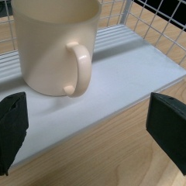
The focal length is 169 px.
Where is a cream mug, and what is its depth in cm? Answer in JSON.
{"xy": [53, 46], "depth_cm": 14.3}
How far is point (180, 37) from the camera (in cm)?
34.9
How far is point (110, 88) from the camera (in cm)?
21.7
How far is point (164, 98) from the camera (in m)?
0.085
